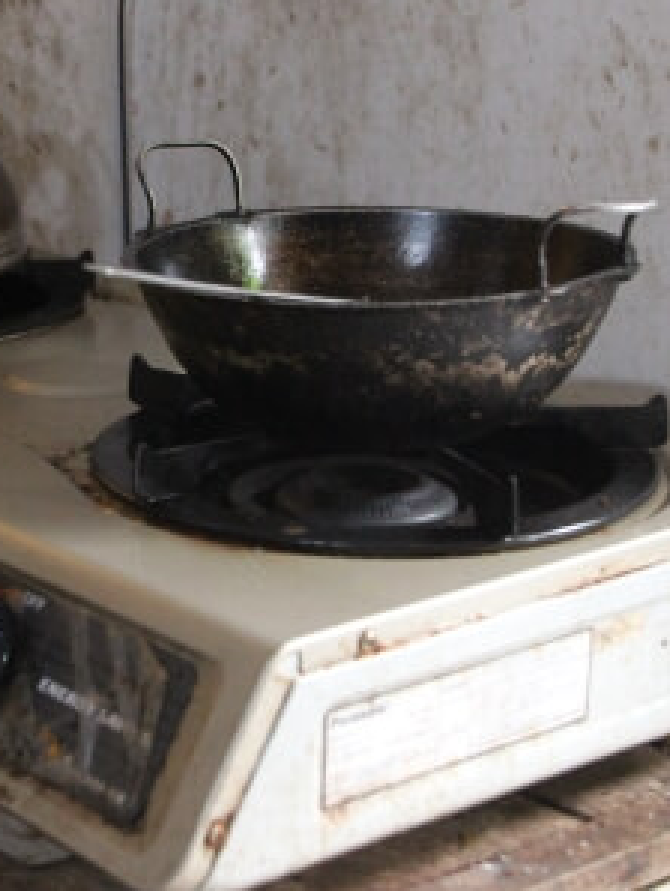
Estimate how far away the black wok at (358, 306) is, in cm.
96.7
